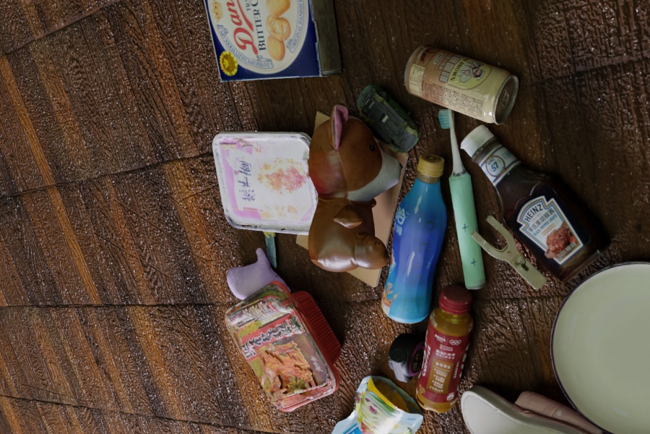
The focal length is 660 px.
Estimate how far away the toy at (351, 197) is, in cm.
80.4
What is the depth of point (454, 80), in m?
0.697
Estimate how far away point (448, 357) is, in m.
0.837
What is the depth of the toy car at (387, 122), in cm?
80.1
